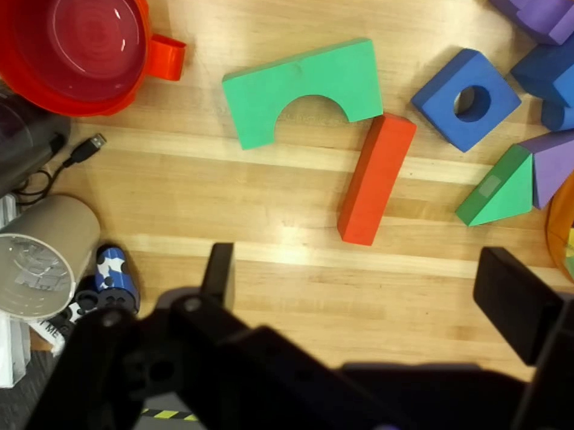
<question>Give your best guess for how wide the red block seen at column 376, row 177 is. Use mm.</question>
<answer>47</answer>
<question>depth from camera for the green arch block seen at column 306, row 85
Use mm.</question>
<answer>436</answer>
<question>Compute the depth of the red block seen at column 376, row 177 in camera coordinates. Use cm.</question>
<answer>48.0</answer>
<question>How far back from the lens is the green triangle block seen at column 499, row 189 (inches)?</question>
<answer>19.6</answer>
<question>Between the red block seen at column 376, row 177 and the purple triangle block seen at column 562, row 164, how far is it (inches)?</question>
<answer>8.2</answer>
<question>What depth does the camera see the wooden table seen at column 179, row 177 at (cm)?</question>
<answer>50.7</answer>
